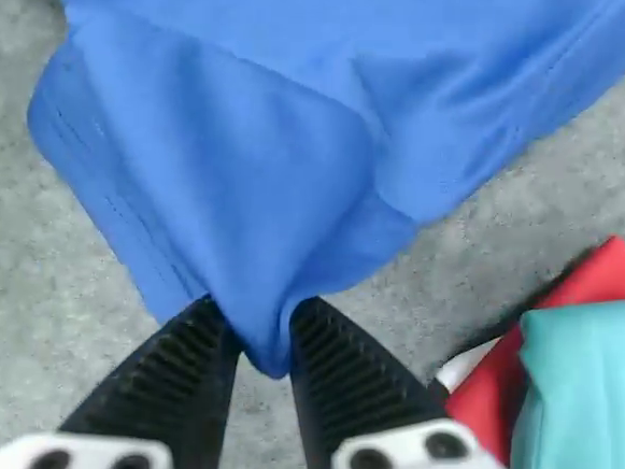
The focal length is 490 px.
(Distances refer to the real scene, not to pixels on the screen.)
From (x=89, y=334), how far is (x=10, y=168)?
7.7cm

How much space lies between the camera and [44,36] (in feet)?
0.569

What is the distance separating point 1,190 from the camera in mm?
190

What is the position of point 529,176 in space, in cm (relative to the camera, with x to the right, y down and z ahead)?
(9.3, -2.5, 21.1)

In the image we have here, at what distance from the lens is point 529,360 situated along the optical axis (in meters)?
0.167

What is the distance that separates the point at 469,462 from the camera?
75 mm

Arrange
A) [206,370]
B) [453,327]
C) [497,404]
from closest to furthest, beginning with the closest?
[206,370]
[497,404]
[453,327]

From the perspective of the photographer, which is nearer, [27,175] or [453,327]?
[27,175]

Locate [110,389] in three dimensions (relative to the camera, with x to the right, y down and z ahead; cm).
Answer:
(-3.6, 2.8, 8.8)

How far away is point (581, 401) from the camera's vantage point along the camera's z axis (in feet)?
0.544

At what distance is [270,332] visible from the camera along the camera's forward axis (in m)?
0.123

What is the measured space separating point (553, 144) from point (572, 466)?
12.3cm

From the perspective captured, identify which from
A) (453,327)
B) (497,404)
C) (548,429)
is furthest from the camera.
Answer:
(453,327)

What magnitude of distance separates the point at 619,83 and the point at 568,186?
45mm

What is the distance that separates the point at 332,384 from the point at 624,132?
0.608 feet

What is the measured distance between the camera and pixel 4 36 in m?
0.171

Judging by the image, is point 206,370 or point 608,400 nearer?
point 206,370

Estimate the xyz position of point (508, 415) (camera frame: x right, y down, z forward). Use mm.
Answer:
(73, 67, 186)

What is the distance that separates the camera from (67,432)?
0.077m

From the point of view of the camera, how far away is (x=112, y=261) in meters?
0.205

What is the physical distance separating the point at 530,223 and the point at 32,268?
214mm

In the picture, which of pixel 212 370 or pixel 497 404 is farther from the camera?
pixel 497 404
